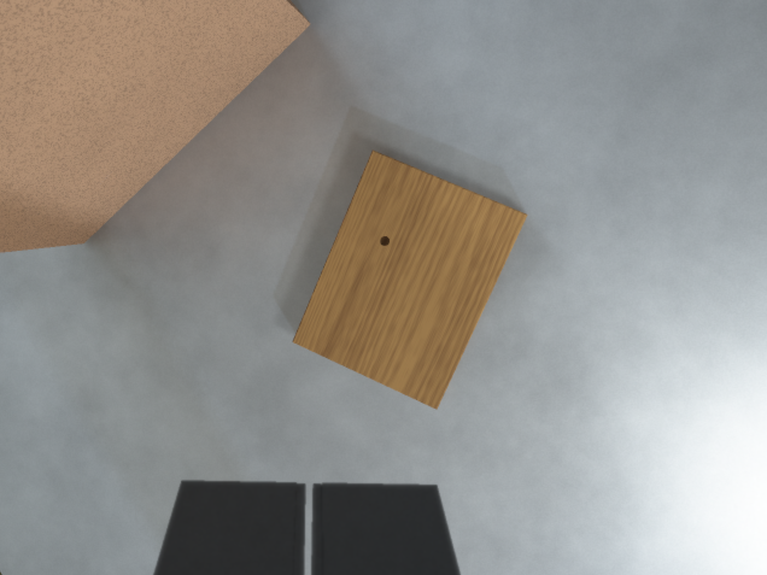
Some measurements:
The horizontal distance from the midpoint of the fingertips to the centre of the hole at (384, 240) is 3.4 centimeters.
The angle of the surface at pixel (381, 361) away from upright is 90°.
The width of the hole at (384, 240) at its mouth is 0.5 centimeters.
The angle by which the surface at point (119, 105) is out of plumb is 0°.
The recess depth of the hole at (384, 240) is 0.4 centimeters.
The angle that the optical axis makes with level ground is 80°.
